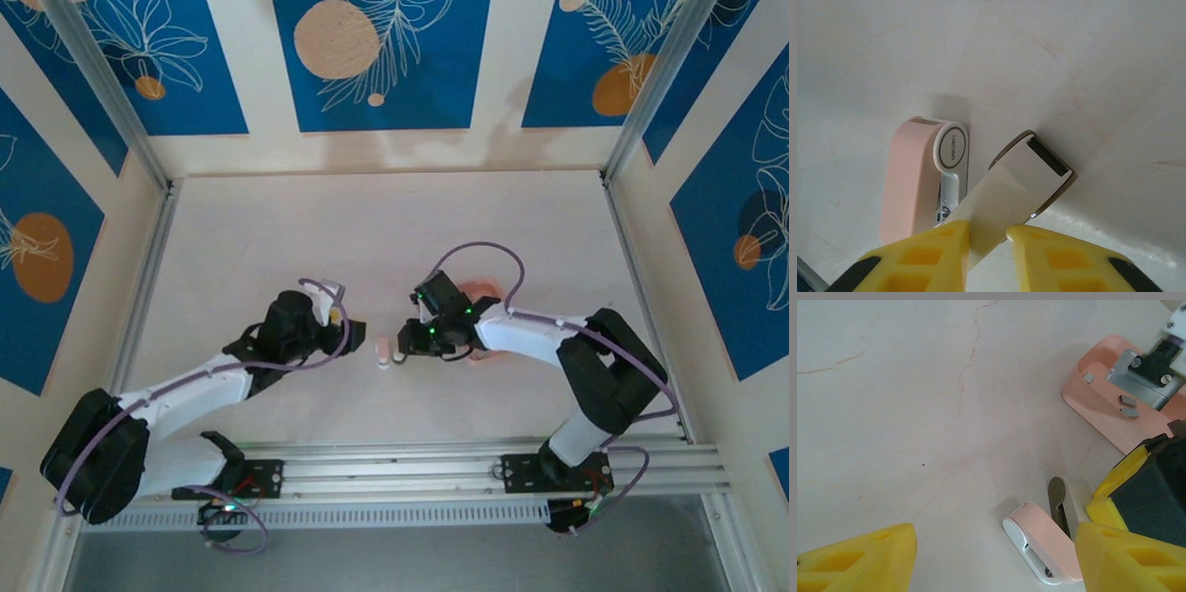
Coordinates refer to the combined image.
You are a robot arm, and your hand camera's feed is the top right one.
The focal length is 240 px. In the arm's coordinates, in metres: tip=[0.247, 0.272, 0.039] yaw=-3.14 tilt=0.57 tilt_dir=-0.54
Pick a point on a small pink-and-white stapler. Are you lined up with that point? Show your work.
Small pink-and-white stapler: at (912, 182)
Spot straight below the gripper: (993, 231)
Gap right in the picture ≈ -0.039 m
Gap up in the picture ≈ 0.015 m
Picture right, in the arm's axes = (cos(yaw), sin(yaw)) = (cos(-3.14), sin(-3.14)) = (-1.000, -0.002)
Picture up, in the arm's axes = (-sin(yaw), cos(yaw)) = (0.002, -1.000)
Move = gap right · picture right + gap up · picture up = -0.039 · (-1.000, -0.002) + 0.015 · (0.002, -1.000) = (0.039, -0.015) m
Target = tip + move = (0.247, 0.272) + (0.039, -0.015) = (0.286, 0.257) m
Distance to move = √(0.039² + (-0.015)²) = 0.042 m
Lined up (within 0.02 m)? 0.042 ≥ 0.02, so no
